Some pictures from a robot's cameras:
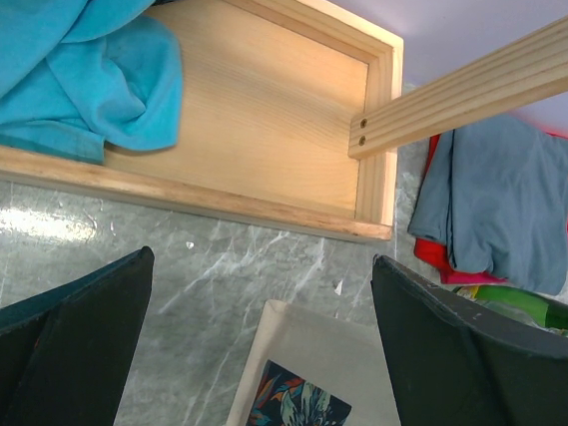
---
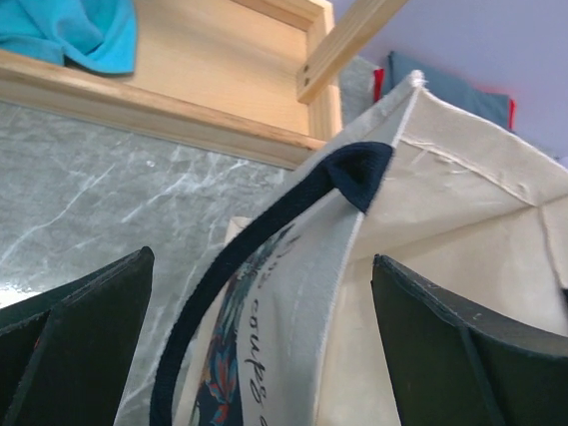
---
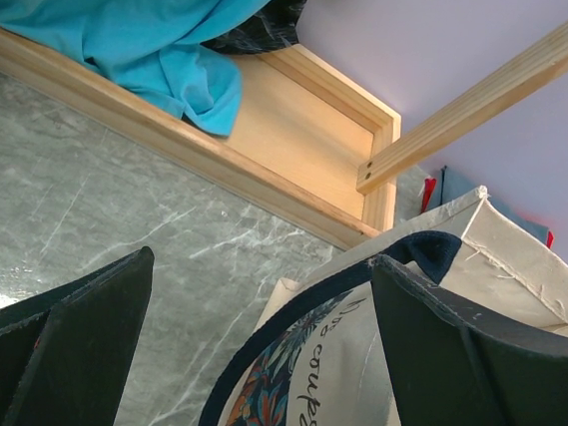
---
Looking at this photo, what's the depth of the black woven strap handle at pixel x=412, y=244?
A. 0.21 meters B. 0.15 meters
A. 0.21 meters

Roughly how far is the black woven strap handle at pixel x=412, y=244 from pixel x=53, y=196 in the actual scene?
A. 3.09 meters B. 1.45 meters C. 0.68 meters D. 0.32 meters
D. 0.32 meters

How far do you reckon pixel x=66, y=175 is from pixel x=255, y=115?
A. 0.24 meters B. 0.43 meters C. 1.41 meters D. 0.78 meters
A. 0.24 meters

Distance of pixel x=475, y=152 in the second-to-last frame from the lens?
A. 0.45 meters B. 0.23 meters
B. 0.23 meters

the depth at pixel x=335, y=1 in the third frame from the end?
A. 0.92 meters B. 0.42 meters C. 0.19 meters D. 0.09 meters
B. 0.42 meters

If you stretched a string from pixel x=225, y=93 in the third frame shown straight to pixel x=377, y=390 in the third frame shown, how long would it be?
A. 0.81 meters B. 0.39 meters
B. 0.39 meters

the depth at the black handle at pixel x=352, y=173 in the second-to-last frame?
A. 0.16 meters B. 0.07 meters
A. 0.16 meters

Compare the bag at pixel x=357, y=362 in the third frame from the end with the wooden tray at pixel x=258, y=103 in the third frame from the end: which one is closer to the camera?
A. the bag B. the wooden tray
A. the bag

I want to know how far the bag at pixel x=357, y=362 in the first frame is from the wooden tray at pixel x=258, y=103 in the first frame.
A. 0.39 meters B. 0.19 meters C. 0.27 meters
C. 0.27 meters

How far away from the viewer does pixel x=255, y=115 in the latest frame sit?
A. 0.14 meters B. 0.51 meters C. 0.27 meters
B. 0.51 meters

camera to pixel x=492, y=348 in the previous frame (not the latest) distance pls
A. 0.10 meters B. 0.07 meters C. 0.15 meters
B. 0.07 meters

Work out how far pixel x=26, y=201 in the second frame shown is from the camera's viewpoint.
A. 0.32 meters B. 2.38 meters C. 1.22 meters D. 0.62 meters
A. 0.32 meters

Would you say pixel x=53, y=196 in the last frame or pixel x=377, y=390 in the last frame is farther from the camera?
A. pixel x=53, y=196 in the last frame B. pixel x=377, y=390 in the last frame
A. pixel x=53, y=196 in the last frame

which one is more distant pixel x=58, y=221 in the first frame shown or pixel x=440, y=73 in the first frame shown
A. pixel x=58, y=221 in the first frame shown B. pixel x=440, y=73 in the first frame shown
B. pixel x=440, y=73 in the first frame shown

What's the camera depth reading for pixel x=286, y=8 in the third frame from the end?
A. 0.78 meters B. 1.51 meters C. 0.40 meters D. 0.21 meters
C. 0.40 meters

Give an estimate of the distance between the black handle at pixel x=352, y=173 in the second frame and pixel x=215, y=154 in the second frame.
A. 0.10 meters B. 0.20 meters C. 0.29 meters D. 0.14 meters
C. 0.29 meters

